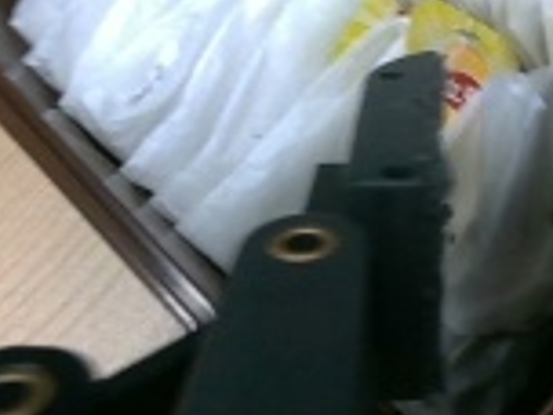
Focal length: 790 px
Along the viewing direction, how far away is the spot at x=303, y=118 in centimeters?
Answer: 12.9 centimetres.
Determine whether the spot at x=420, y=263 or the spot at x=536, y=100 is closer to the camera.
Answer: The spot at x=420, y=263.
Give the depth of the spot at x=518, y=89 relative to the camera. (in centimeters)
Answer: 11.8 centimetres.
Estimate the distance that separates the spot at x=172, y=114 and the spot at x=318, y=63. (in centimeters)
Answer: 2.5 centimetres.
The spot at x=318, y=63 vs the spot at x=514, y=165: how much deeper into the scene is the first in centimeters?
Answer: 2.7 centimetres.
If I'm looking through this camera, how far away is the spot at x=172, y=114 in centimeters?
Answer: 13.4 centimetres.
